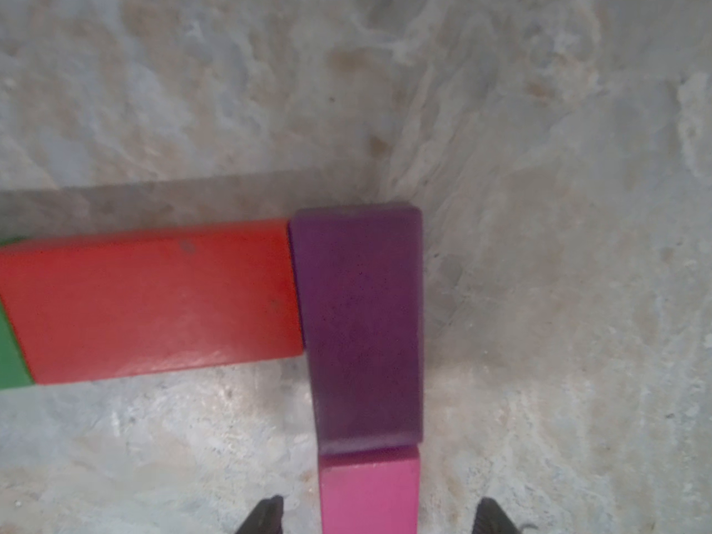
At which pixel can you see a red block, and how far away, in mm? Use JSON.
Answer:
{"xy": [147, 305], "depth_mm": 85}

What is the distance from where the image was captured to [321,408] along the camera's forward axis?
0.311 ft

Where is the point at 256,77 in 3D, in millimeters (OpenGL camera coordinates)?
(-22, 40, -90)

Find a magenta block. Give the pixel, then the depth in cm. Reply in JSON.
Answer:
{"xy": [370, 524], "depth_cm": 10.6}

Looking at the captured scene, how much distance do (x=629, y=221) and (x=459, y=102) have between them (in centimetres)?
5.9

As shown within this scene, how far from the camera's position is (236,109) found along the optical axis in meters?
0.092

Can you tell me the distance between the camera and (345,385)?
93 millimetres

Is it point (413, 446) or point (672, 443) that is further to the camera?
point (672, 443)

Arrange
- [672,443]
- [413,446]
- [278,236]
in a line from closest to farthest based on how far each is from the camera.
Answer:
1. [278,236]
2. [413,446]
3. [672,443]

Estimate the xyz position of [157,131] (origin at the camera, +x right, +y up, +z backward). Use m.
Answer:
(-0.046, 0.029, -0.092)

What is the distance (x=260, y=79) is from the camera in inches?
3.55

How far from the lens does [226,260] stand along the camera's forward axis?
0.083m

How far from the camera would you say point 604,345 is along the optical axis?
11.3 cm

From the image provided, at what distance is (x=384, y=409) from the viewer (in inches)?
3.77

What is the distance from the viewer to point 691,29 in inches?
3.59

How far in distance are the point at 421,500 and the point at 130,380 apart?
100 mm

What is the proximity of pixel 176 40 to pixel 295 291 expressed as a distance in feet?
0.186

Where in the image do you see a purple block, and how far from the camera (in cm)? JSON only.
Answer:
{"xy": [359, 324], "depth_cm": 8.9}

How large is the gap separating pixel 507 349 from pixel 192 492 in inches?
4.28

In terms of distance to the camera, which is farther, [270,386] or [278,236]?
[270,386]
